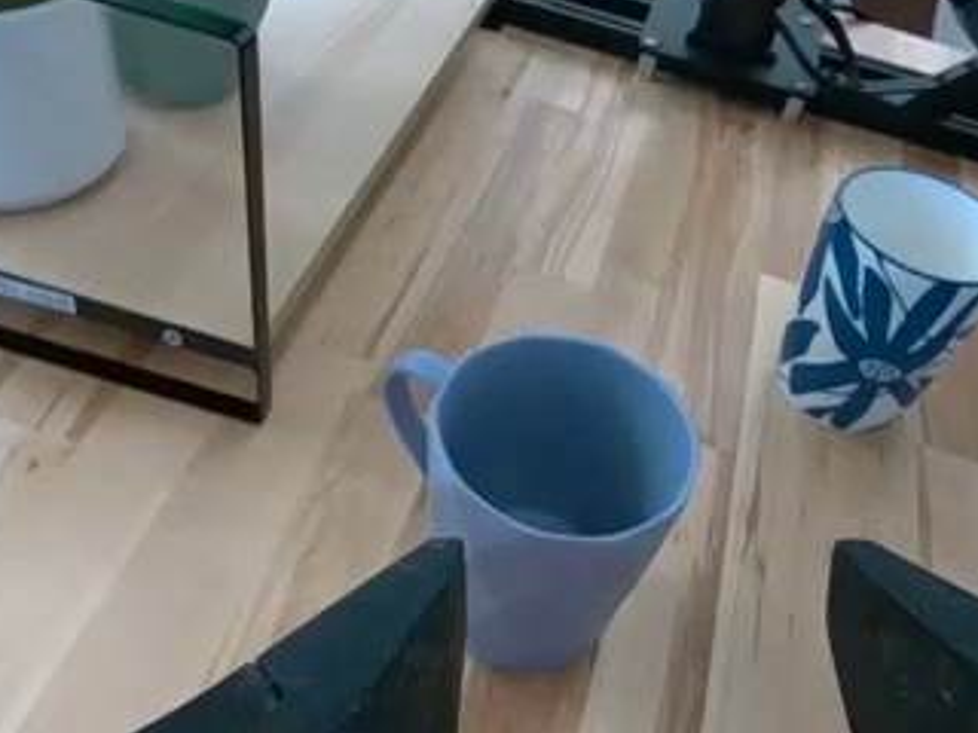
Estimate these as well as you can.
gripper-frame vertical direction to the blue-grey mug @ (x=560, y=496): Down
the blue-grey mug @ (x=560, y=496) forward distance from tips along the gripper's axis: 26 centimeters
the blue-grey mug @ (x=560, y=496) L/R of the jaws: Left
